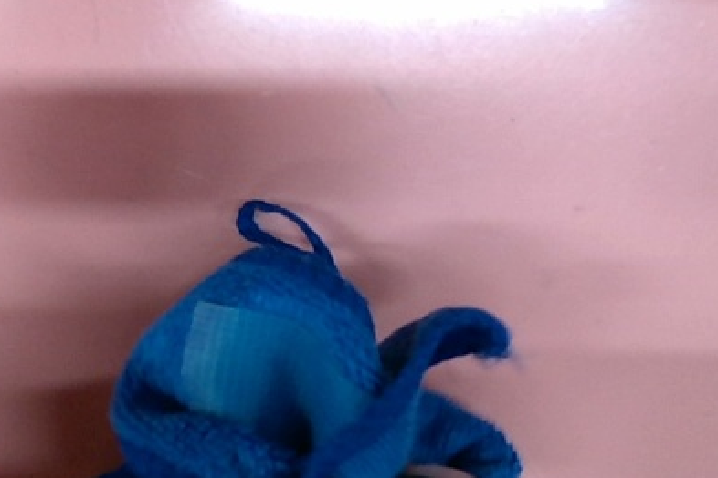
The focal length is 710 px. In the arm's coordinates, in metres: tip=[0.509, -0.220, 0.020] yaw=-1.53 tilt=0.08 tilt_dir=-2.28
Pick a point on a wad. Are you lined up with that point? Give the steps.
Wad: pixel (293, 378)
Where the gripper would land: (312, 400)
Error right in the image ≈ -0.003 m
Error up in the image ≈ 0.029 m
Image right, in the arm's axes = (cos(yaw), sin(yaw)) = (cos(-1.53), sin(-1.53)) = (0.041, -0.999)
Image up, in the arm's axes = (-sin(yaw), cos(yaw)) = (0.999, 0.041)
Move = error right × image right + error up × image up = -0.003 × (0.041, -0.999) + 0.029 × (0.999, 0.041) = (0.029, 0.004) m
New position = tip + move = (0.509, -0.220) + (0.029, 0.004) = (0.538, -0.216) m
Distance to move = √(0.029² + 0.004²) = 0.029 m
Lined up (within 0.02 m)? 0.029 ≥ 0.02, so no
